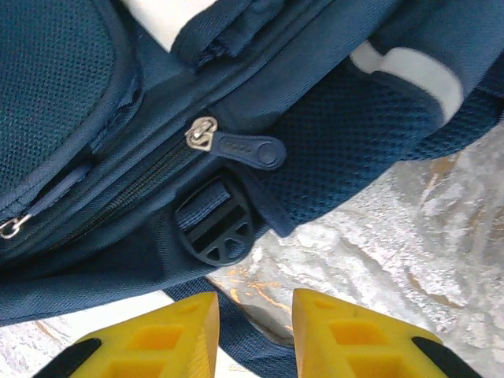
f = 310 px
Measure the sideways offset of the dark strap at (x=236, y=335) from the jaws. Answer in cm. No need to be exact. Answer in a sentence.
The off-center distance of the dark strap at (x=236, y=335) from the gripper centerline is 1 cm to the left.

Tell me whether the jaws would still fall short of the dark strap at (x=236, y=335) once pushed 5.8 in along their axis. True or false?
False.

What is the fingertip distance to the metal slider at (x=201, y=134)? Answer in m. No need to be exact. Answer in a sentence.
The metal slider at (x=201, y=134) lies roughly 0.07 m from the fingertips.

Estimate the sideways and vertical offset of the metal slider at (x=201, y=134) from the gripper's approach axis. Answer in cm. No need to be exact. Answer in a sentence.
To center the metal slider at (x=201, y=134) on the tool axis, the gripper moves 2 cm to the left and 4 cm up.

